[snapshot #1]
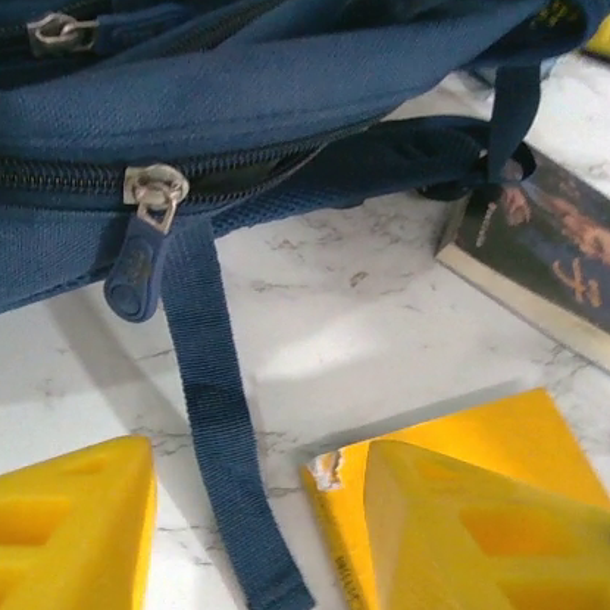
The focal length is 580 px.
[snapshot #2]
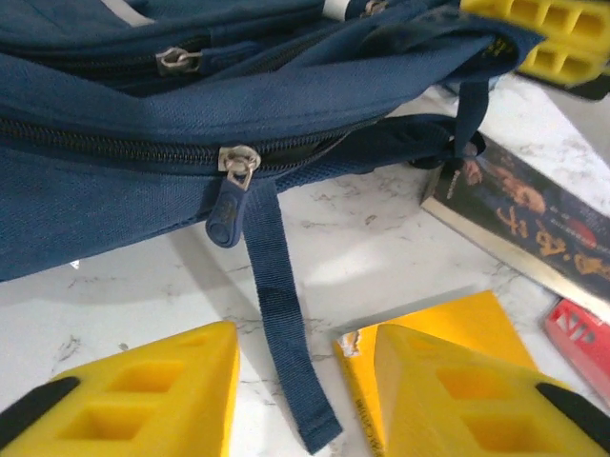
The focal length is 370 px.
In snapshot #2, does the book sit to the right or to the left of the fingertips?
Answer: right
